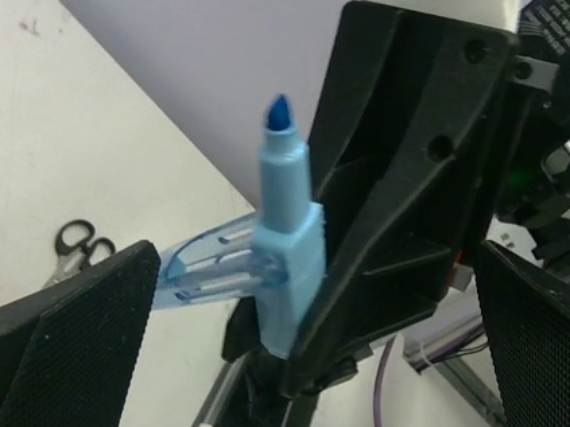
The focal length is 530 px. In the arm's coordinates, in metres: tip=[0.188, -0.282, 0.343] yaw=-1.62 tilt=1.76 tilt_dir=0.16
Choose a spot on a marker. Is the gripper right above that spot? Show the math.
Marker: pixel (283, 225)
Where the gripper would land: (309, 276)
Gap right in the picture ~ -0.026 m
Gap up in the picture ~ -0.018 m (measured parallel to the ground, though from here the point appears above the landing spot)
Picture right, in the arm's axes = (cos(yaw), sin(yaw)) = (cos(-1.62), sin(-1.62)) = (-0.049, -0.999)
Picture up, in the arm's axes = (-sin(yaw), cos(yaw)) = (0.999, -0.049)
Move = gap right * picture right + gap up * picture up = -0.026 * (-0.049, -0.999) + (-0.018) * (0.999, -0.049) = (-0.017, 0.027) m
New position = tip + move = (0.188, -0.282) + (-0.017, 0.027) = (0.171, -0.255) m
Distance to move = sqrt((-0.017)**2 + 0.027**2) = 0.032 m
Lined up (within 0.02 m)? 0.032 >= 0.02, so no
